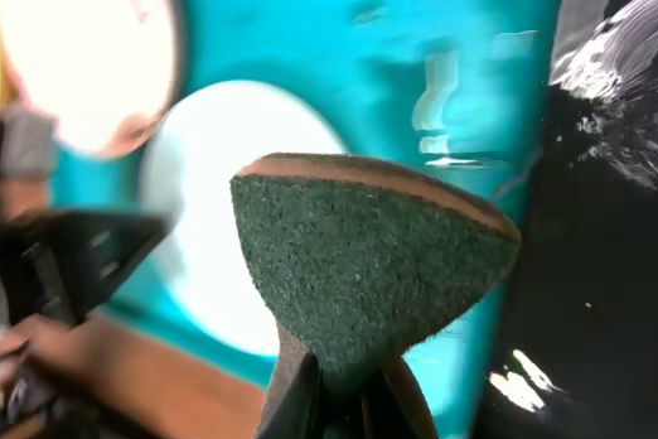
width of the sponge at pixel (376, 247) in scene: 4.1 centimeters
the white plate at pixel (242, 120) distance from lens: 27.8 centimeters
